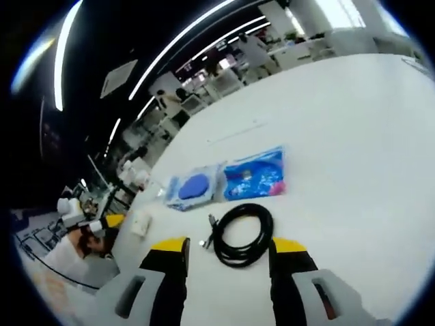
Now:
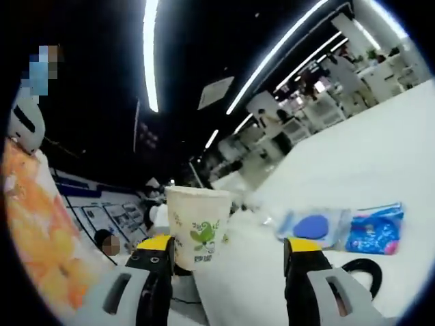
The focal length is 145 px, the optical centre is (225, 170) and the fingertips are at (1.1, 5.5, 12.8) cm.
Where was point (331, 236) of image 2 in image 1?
[210, 191]
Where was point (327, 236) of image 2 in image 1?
[207, 192]
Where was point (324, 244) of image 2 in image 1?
[205, 199]
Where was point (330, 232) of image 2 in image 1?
[210, 187]
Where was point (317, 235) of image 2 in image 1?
[199, 193]
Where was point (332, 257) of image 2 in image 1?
[215, 209]
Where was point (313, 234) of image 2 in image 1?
[195, 193]
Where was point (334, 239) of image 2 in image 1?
[212, 191]
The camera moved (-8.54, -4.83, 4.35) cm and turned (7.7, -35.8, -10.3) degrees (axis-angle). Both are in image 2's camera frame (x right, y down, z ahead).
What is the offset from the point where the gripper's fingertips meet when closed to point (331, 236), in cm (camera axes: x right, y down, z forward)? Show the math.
Match in image 1: (210, 191)
Lens distortion: too large to triangulate
Estimated depth ~ 22.7 cm
Right of the camera ~ 23.0 cm
Down from the camera ~ 14.5 cm
Offset = (right, down, depth) - fingertips = (23.0, 14.5, 22.7) - (1.1, 5.5, 12.8) = (21.9, 9.0, 9.9) cm
Is that point where the fingertips would close? no
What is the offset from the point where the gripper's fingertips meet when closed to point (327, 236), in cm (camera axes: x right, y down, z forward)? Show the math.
Match in image 1: (207, 192)
Lens distortion: too large to triangulate
Estimated depth ~ 23.4 cm
Right of the camera ~ 22.3 cm
Down from the camera ~ 14.6 cm
Offset = (right, down, depth) - fingertips = (22.3, 14.6, 23.4) - (1.1, 5.5, 12.8) = (21.2, 9.1, 10.6) cm
Is that point where the fingertips would close? no
